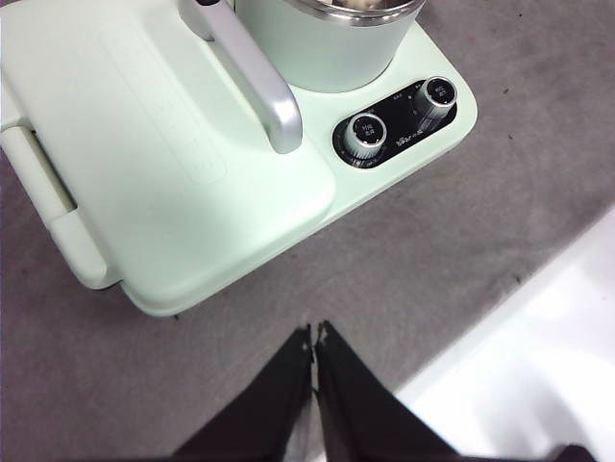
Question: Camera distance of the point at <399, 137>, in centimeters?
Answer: 38.2 centimeters.

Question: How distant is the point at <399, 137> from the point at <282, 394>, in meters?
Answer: 0.329 meters.

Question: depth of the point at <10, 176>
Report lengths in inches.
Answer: 14.4 inches.

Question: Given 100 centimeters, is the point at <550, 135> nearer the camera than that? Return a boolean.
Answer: True

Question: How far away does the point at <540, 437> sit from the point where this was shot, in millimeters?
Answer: 377 millimeters.

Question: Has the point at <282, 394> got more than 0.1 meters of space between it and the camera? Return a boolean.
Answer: False

